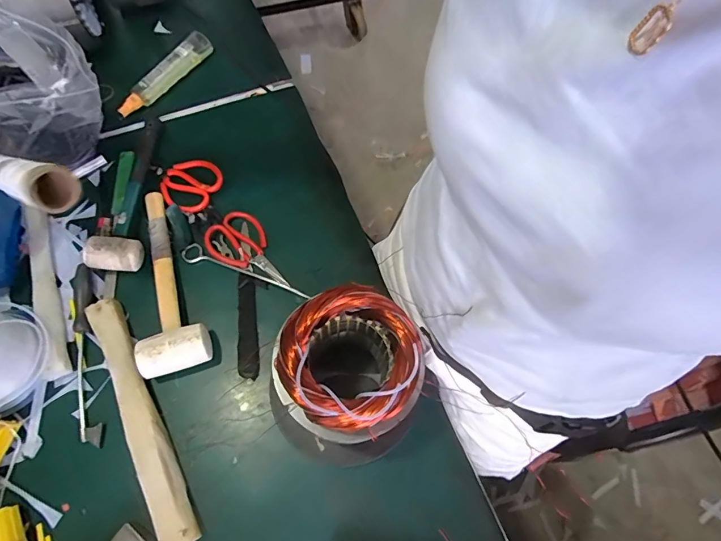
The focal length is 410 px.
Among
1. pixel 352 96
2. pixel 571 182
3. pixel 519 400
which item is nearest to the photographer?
pixel 571 182

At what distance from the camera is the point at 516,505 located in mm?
1117

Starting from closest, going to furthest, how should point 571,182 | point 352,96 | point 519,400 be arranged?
1. point 571,182
2. point 519,400
3. point 352,96

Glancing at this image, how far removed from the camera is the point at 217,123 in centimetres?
70.6

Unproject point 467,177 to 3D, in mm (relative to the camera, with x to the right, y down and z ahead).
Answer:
(65, -56, 248)

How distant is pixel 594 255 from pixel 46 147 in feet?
2.25

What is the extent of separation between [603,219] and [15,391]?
26.57 inches

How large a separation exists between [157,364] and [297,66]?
1.51 m

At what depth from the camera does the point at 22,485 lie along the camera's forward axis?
0.50 meters

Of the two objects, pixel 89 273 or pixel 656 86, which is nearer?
pixel 656 86

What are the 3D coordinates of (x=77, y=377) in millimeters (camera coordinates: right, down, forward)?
(-383, 145, 546)

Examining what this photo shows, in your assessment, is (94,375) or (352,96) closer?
(94,375)

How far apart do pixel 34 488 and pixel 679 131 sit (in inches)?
27.68

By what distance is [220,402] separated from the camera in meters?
0.54

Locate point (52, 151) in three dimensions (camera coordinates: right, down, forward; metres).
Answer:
(-0.443, -0.171, 0.581)

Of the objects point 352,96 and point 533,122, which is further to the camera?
point 352,96

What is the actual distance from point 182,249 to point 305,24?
1.50m

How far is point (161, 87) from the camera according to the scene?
72.9cm

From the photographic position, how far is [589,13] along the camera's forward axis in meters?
0.16

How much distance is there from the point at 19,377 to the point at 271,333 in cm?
32.5

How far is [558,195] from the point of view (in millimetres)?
199

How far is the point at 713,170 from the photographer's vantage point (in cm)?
15.2

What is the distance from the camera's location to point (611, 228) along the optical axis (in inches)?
7.21
